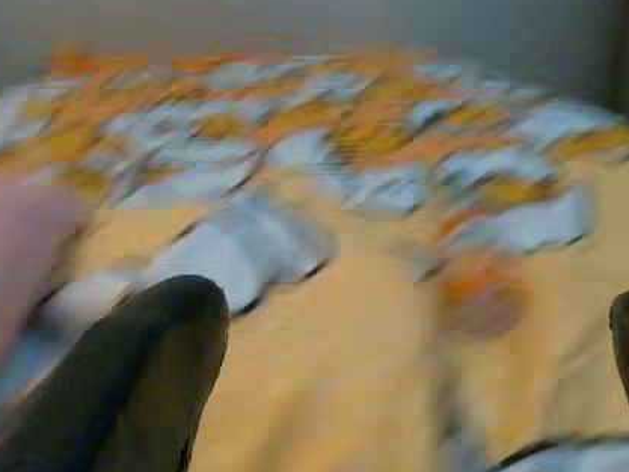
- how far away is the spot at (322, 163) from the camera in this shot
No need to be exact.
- 29 in
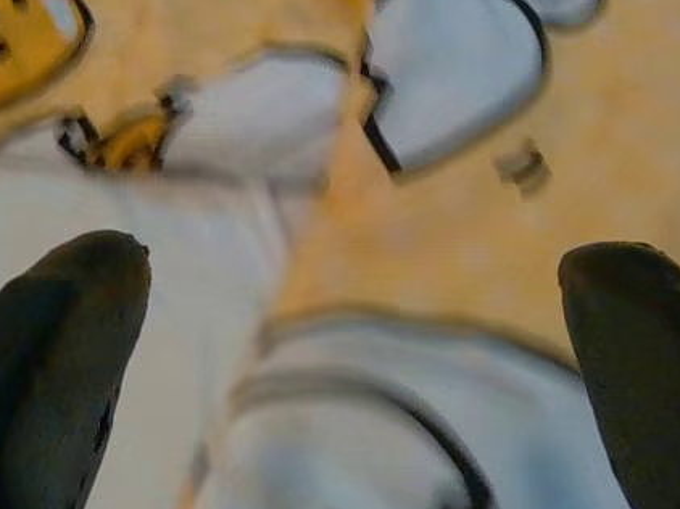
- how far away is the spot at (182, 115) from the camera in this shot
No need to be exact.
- 12 in
